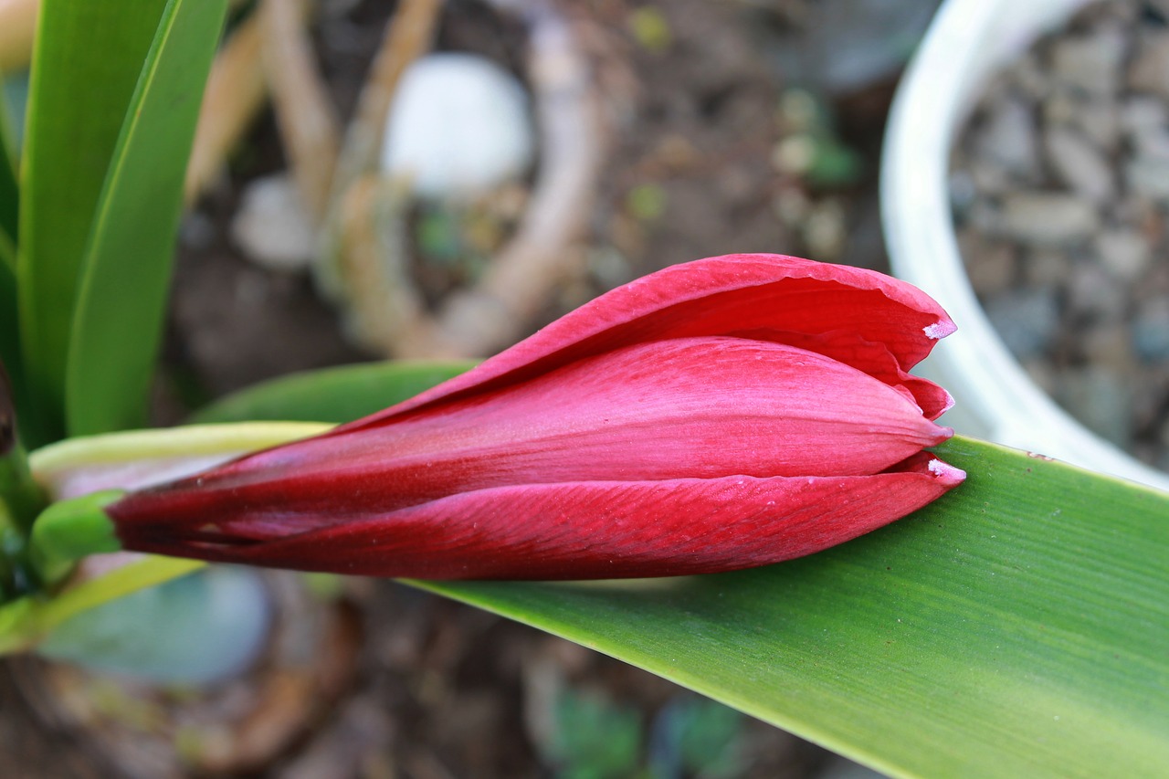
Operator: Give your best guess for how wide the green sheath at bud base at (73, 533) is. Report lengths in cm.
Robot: 0.8 centimetres
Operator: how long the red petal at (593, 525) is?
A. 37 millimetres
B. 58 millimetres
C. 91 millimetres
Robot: C
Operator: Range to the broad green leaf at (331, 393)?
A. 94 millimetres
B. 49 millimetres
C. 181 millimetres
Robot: C
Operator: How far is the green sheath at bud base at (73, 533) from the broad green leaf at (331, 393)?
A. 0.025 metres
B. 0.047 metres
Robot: B
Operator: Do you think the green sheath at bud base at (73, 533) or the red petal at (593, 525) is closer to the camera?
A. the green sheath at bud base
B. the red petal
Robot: B
